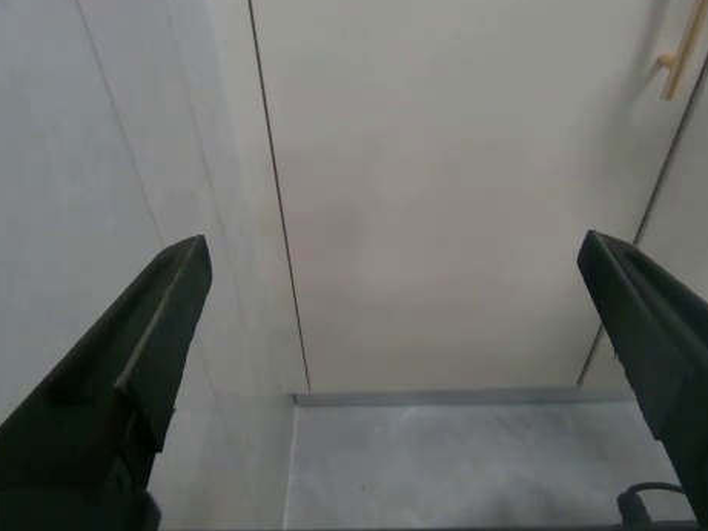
Prompt: So how far is the point at (599,74) from the point at (355,298) in cm? Leave out the unit.
Response: 34.8

Prompt: So how far is the point at (347,435) from the point at (409,40) in cm? Leave out the unit.
Response: 56.5

Prompt: So how far is the point at (191,42) from the point at (112,20) in cm? Leave out the unit.
Response: 12.8

Prompt: From this vantage point, how far off is the point at (599,74) in cm? Leave out the unit.
Response: 43.1

